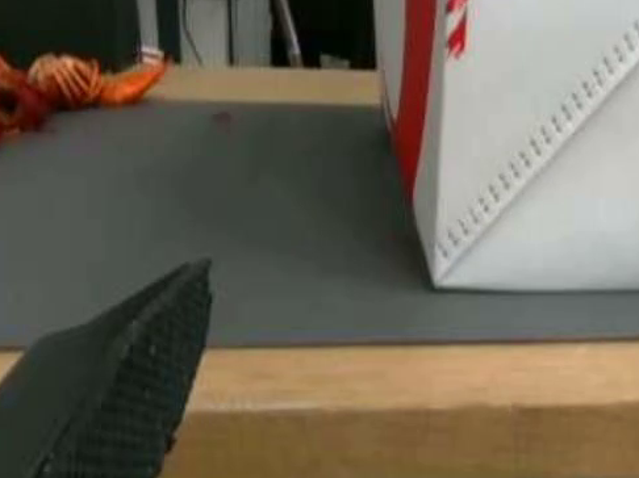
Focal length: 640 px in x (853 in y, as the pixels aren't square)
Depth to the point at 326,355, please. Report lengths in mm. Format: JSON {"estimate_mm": 206}
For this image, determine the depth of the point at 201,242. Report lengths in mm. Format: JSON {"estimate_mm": 292}
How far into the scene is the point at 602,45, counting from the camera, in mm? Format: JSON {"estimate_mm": 217}
